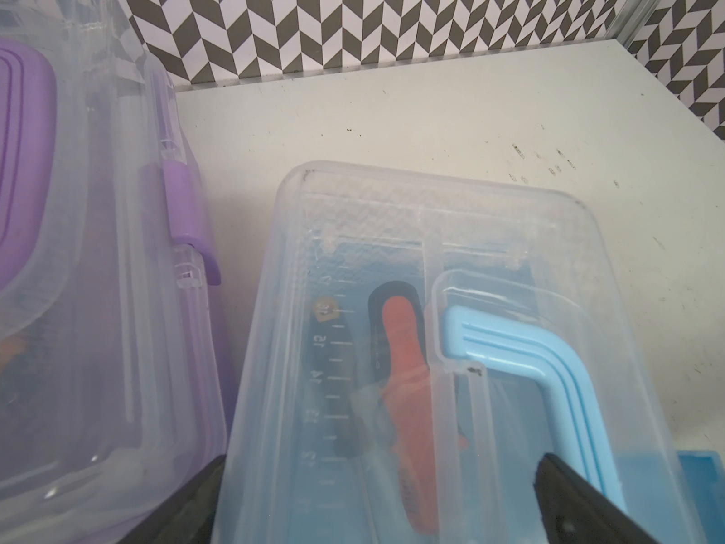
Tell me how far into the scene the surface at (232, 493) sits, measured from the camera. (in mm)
~87 millimeters

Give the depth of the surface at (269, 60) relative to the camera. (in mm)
~369 millimeters

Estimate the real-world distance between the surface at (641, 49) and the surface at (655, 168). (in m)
~0.320 meters

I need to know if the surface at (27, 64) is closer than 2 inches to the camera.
no

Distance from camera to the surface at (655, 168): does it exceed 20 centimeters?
yes

